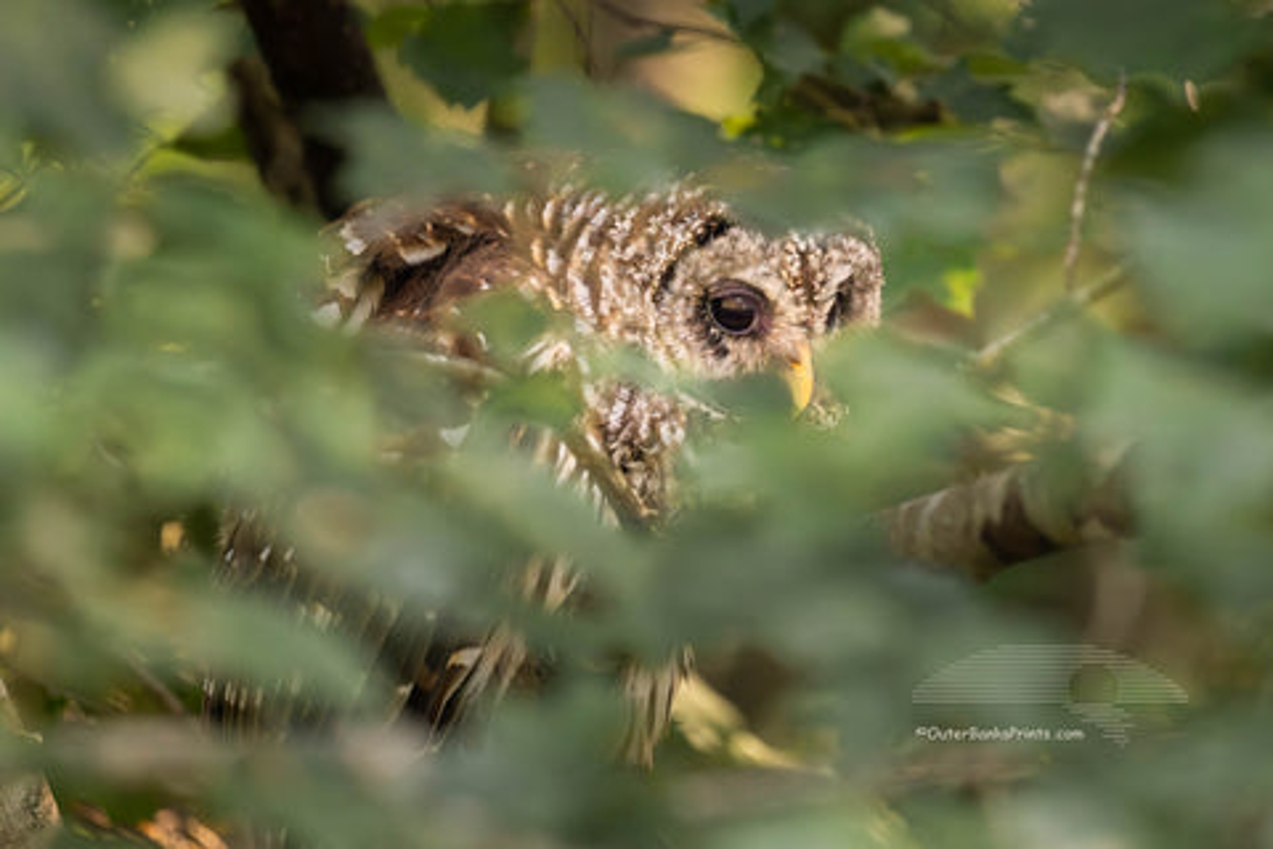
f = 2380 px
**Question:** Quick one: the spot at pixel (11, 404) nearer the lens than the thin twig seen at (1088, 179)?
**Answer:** yes

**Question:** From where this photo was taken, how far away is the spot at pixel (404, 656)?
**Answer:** 92.1 centimeters

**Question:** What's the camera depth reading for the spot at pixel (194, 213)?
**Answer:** 71.5 centimeters

